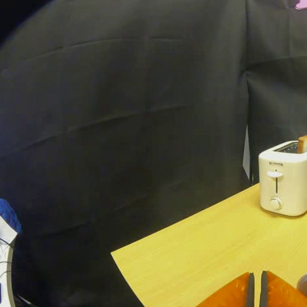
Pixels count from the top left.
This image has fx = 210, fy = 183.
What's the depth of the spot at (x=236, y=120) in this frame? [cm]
Depth: 96.0 cm.
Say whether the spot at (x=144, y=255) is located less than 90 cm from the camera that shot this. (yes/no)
Yes.
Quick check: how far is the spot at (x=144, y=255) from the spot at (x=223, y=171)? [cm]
The distance is about 68.2 cm.
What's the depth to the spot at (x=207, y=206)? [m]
I'd say 0.935 m.
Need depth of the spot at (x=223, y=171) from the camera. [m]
Maybe 0.962 m.
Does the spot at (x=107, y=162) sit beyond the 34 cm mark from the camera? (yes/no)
Yes.
